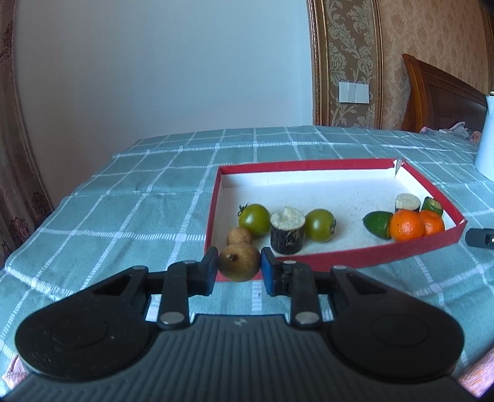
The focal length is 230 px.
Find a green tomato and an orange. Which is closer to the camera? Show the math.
Green tomato: pixel (254, 216), depth ≈ 23.4 cm
Orange: pixel (405, 224), depth ≈ 18.5 cm
Depths: 18.5 < 23.4
Closer: orange
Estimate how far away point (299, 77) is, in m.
0.802
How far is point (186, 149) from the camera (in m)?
0.534
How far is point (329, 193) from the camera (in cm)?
31.2
